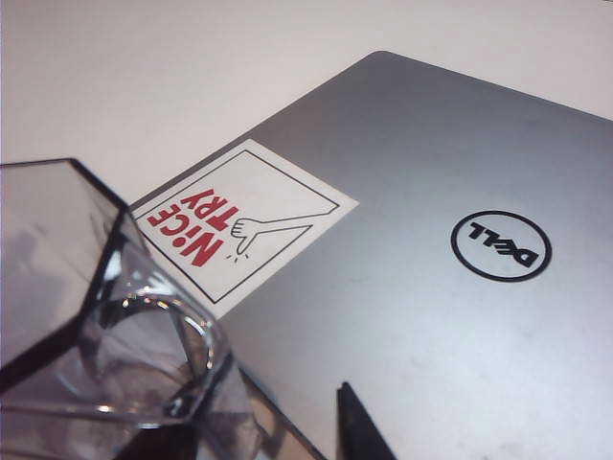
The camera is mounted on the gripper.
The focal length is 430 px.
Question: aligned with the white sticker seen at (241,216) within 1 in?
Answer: no

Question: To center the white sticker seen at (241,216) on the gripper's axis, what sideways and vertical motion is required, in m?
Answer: left by 0.029 m / down by 0.028 m

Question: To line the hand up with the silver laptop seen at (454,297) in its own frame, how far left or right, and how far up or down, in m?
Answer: right by 0.064 m / down by 0.033 m

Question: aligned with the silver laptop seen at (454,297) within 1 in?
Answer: no

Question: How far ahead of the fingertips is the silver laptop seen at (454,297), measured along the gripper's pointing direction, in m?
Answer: about 0.074 m

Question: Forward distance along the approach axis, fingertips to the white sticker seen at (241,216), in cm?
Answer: about 12.9 cm

